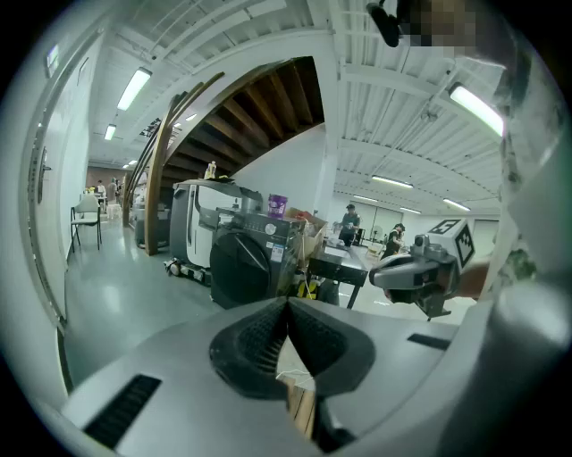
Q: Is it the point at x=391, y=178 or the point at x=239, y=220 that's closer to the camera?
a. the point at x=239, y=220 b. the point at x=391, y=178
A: a
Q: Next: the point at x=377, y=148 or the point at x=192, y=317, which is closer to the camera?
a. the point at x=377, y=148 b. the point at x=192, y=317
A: b
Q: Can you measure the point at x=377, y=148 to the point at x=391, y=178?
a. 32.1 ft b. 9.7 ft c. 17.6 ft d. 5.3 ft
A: d
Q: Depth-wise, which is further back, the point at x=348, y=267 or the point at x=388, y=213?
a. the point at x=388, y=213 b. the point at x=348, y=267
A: a
